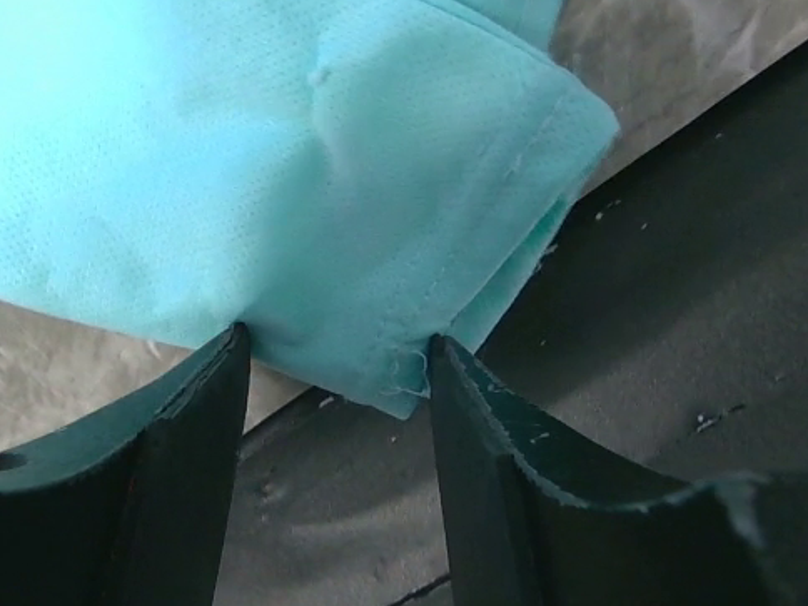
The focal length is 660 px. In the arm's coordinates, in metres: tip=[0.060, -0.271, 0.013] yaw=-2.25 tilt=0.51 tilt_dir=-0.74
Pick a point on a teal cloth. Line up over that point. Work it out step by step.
Teal cloth: at (157, 102)
Where the gripper would land: (338, 347)
Gap right in the image: about -0.035 m
Gap up in the image: about 0.054 m
Image right, in the arm's axes = (cos(yaw), sin(yaw)) = (cos(-2.25), sin(-2.25)) = (-0.628, -0.778)
Image up, in the arm's axes = (-sin(yaw), cos(yaw)) = (0.778, -0.628)
Move = gap right * image right + gap up * image up = -0.035 * (-0.628, -0.778) + 0.054 * (0.778, -0.628) = (0.064, -0.007) m
Goal = tip + move = (0.060, -0.271) + (0.064, -0.007) = (0.124, -0.278) m
Length of the move = sqrt(0.064^2 + (-0.007)^2) = 0.064 m
Already lined up (within 0.02 m)? 0.064 >= 0.02, so no
